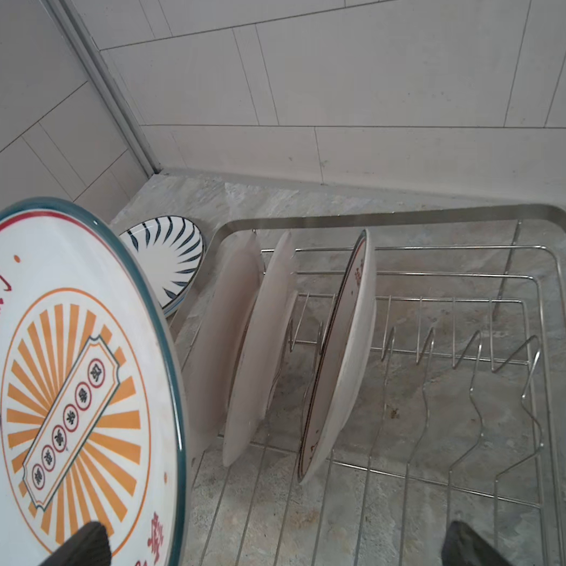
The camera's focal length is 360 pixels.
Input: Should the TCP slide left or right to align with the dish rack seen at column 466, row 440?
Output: Right.
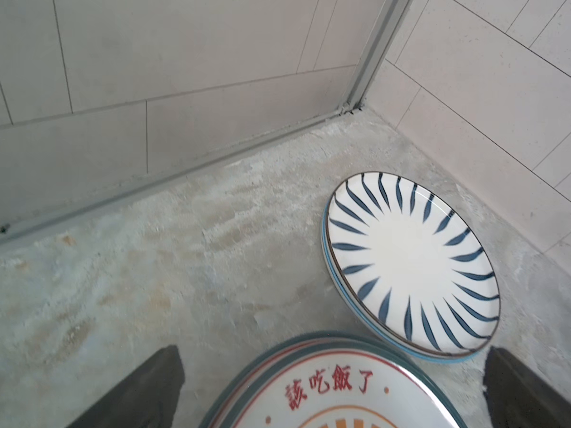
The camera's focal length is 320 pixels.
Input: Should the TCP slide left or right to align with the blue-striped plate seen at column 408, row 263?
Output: Right.
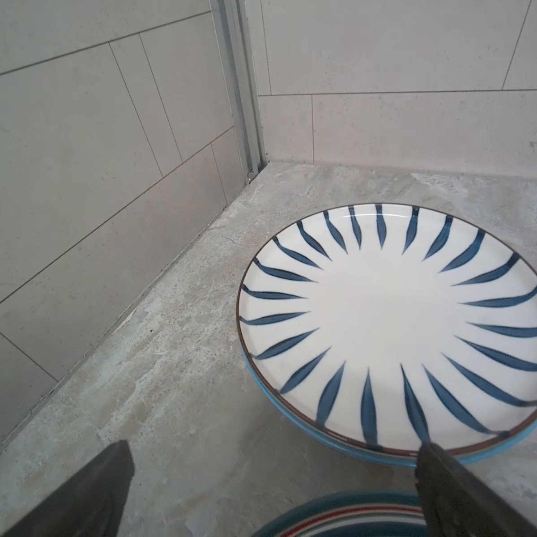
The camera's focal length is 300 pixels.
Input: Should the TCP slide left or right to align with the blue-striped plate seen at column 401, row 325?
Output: Right.
